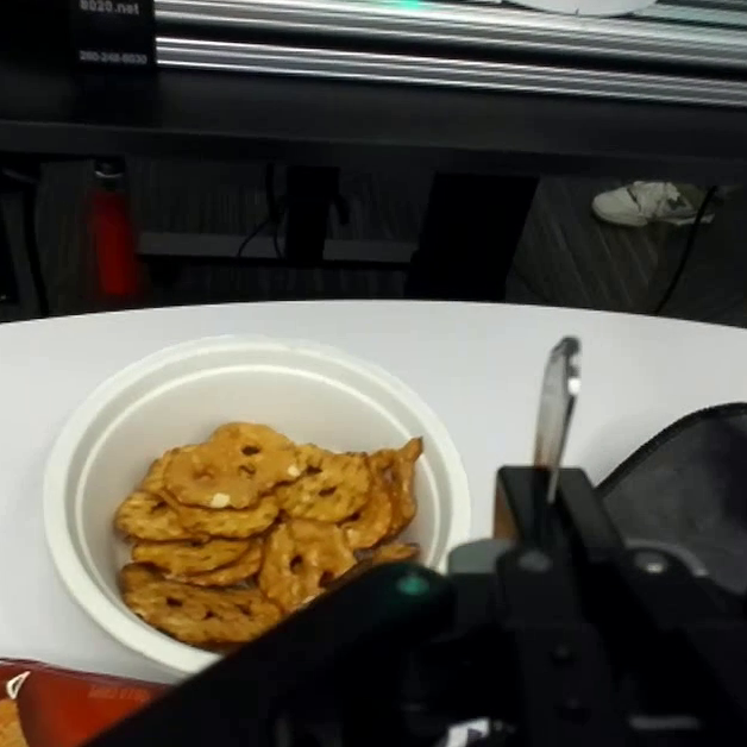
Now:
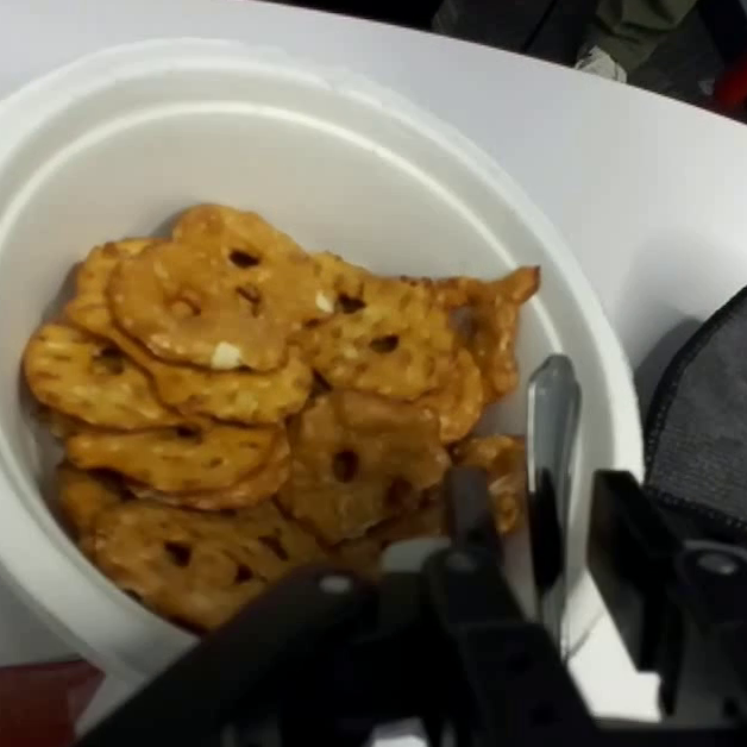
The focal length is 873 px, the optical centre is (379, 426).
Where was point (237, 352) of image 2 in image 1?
[226, 498]
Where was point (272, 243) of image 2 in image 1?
[270, 440]
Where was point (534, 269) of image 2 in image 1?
[419, 439]
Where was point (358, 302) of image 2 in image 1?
[318, 469]
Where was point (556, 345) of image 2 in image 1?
[433, 485]
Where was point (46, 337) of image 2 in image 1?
[132, 498]
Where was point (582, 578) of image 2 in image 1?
hidden
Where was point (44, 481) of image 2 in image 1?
[119, 569]
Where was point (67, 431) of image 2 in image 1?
[135, 544]
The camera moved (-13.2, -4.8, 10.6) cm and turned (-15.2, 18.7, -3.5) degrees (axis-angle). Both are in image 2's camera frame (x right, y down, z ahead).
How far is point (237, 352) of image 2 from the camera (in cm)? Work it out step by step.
Match in image 1: (226, 498)
Lens distortion: small
With the camera's turn undone = (226, 498) rotated by (15.2, -18.7, 3.5) degrees = (-102, 236)
Shift in x = -102 - 237 = -339 px
Pixels from centre = -102 - 379 = -481 px
Depth = (focal length * move right - pixels from centre * move ahead) / shift = (873 * (-13.2) - (-481) * 10.6) / (-339) = (-11523.6 - (-5098.6)) / (-339) = -6425 / (-339) = 19.0 cm
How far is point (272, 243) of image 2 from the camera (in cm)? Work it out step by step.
Match in image 1: (270, 440)
Lens distortion: small
With the camera's turn undone = (270, 440) rotated by (15.2, -18.7, 3.5) degrees = (-48, 173)
Shift in x = -48 - 272 = -320 px
Pixels from centre = -48 - 379 = -427 px
Depth = (focal length * move right - pixels from centre * move ahead) / shift = (873 * (-13.2) - (-427) * 10.6) / (-320) = (-11523.6 - (-4526.2)) / (-320) = -6997.4 / (-320) = 21.9 cm
